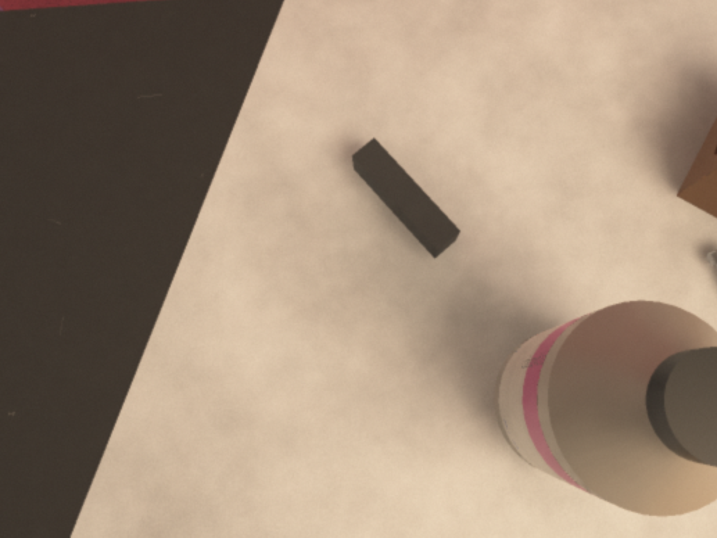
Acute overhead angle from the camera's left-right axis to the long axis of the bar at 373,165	49 deg
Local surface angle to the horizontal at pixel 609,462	57 deg
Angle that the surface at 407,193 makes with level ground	0 deg
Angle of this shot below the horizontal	80 deg
